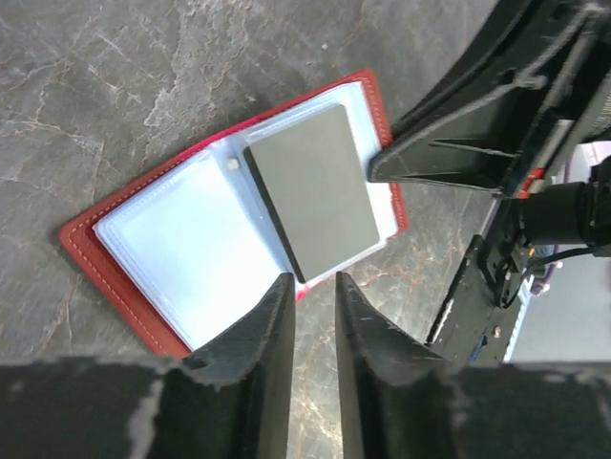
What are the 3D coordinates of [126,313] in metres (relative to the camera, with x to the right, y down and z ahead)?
(-0.076, 0.035, 0.176)

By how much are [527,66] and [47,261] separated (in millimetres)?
221

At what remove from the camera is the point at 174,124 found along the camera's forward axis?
196 mm

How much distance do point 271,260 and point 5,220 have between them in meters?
0.110

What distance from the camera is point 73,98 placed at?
0.169m

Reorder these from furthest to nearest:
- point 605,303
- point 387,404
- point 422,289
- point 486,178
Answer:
point 605,303 → point 422,289 → point 486,178 → point 387,404

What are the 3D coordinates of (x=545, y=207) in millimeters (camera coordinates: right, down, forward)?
(237, -22, 396)

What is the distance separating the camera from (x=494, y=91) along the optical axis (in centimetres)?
19.4

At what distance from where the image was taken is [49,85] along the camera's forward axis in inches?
6.44

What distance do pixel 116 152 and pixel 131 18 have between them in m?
0.061

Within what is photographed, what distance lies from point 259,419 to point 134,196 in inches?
5.59

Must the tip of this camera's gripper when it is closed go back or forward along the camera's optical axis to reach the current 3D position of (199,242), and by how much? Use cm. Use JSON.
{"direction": "forward", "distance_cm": 3.9}

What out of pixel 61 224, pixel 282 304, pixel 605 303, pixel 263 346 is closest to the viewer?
pixel 263 346

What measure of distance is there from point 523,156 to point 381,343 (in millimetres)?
179

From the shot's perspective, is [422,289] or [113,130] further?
[422,289]

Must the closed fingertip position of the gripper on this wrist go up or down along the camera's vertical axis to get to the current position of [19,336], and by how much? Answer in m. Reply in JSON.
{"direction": "down", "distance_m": 0.020}

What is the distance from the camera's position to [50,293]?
16.1 centimetres

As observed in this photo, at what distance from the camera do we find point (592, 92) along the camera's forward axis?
0.637 feet

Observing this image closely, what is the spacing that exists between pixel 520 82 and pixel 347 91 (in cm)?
8.2

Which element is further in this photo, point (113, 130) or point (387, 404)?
point (113, 130)

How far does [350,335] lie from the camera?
8.9 cm

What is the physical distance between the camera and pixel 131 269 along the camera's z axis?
17.2 centimetres

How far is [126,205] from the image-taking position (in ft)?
0.558

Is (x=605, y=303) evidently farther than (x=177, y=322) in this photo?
Yes

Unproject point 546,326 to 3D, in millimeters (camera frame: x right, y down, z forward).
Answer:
(291, 117, 483)

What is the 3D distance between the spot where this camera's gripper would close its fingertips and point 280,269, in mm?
67

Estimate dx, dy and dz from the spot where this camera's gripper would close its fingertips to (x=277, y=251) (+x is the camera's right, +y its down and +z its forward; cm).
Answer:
(-1.7, -0.8, 6.2)
